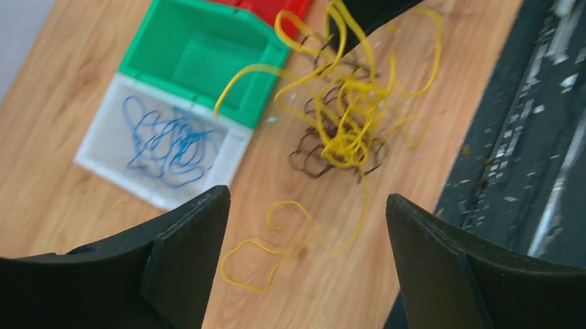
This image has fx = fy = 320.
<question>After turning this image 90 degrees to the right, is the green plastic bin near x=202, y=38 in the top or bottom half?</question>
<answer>top</answer>
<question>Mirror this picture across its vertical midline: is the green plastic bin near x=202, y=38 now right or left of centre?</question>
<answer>right</answer>
